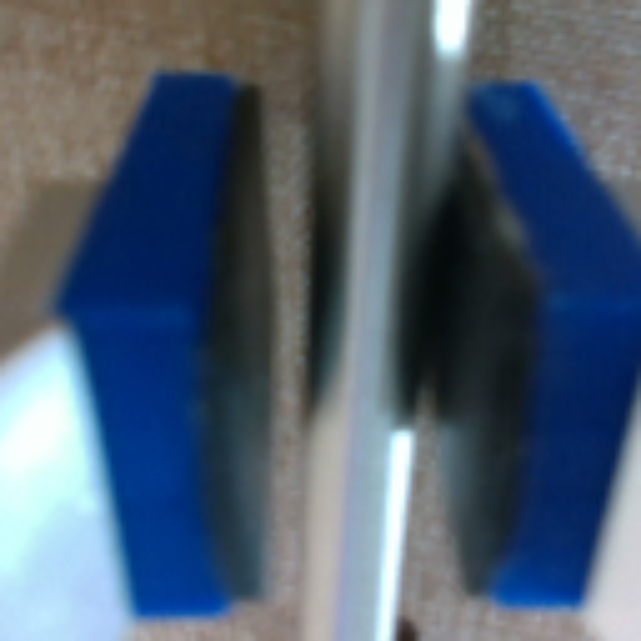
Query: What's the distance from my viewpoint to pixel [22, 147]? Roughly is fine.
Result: Estimated at 12 cm.
